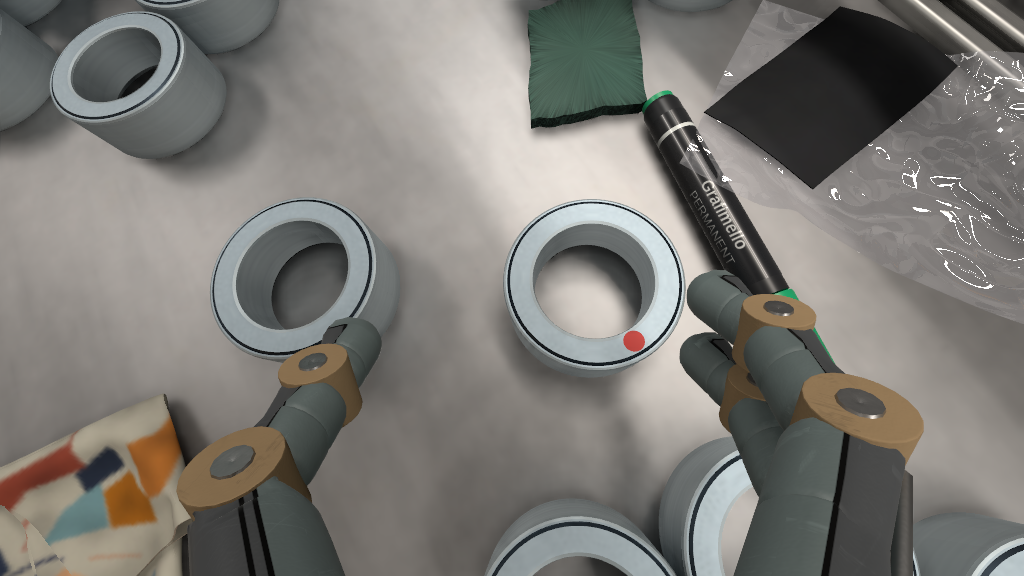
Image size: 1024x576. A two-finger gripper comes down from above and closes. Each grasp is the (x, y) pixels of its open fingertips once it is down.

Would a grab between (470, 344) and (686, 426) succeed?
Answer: No

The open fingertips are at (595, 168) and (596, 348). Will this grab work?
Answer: No

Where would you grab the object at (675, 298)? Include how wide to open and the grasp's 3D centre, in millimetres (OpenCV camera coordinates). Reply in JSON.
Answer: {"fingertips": [[489, 259], [693, 331]], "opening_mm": 90, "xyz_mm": [32, 2, 178]}

